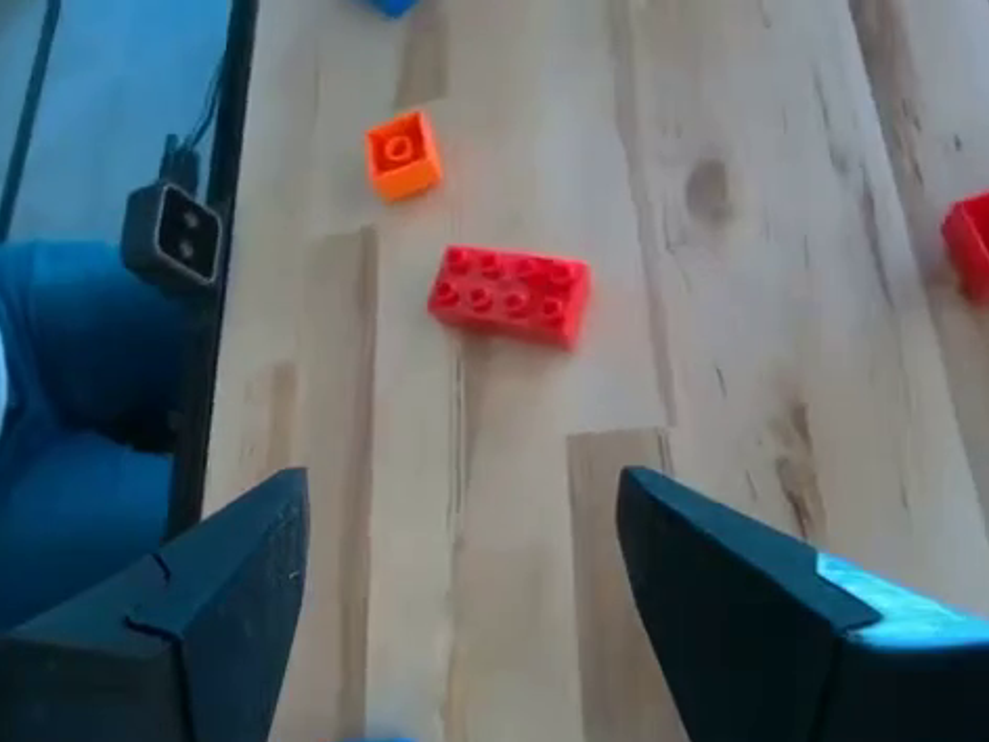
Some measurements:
depth reading for the orange block (millimetres) ... 339
the orange block grip opening (millimetres) ... 36
